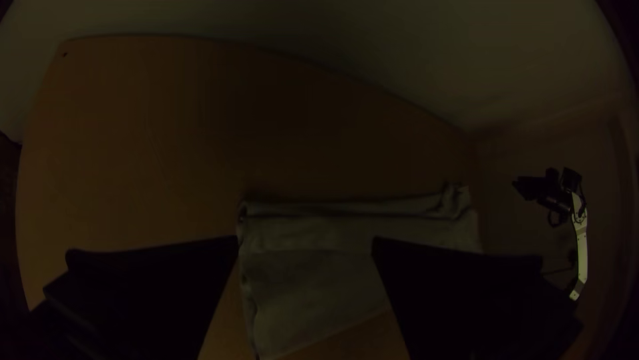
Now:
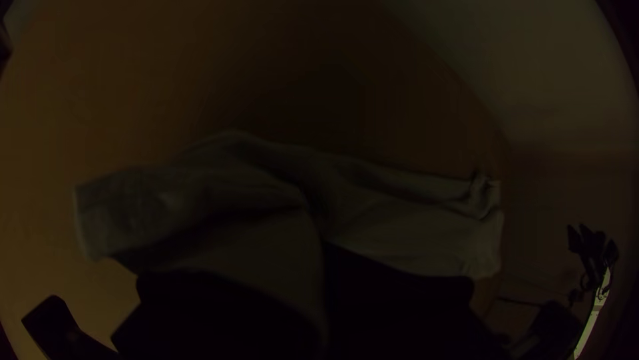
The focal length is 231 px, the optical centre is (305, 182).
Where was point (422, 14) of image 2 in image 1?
[349, 56]
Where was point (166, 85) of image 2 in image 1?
[156, 191]
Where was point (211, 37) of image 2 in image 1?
[177, 146]
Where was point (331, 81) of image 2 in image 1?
[270, 156]
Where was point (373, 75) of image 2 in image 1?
[305, 136]
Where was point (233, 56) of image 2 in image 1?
[196, 158]
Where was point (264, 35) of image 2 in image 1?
[214, 133]
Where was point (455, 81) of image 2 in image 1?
[392, 105]
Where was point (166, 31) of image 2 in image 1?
[143, 146]
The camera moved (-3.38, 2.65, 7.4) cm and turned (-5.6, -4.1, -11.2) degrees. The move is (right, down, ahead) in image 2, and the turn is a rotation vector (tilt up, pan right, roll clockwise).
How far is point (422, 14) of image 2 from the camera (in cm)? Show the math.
Match in image 1: (349, 56)
Lens distortion: too large to triangulate
Depth by eye ≈ 24.4 cm
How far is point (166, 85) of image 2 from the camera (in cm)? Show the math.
Match in image 1: (156, 191)
Lens distortion: too large to triangulate
Depth by eye ≈ 12.1 cm
